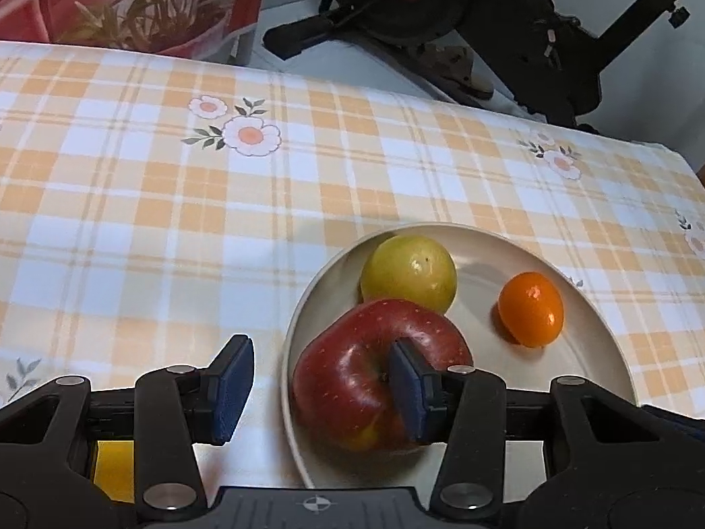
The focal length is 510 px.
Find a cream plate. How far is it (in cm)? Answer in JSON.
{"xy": [487, 260], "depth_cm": 27.7}
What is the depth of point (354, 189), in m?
0.32
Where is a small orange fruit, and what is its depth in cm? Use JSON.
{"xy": [528, 302], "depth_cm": 24.8}
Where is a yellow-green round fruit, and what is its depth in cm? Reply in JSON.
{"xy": [408, 266], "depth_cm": 22.6}
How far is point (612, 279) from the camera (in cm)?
32.4
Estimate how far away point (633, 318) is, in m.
0.30
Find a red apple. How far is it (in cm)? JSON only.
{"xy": [341, 394], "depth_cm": 15.9}
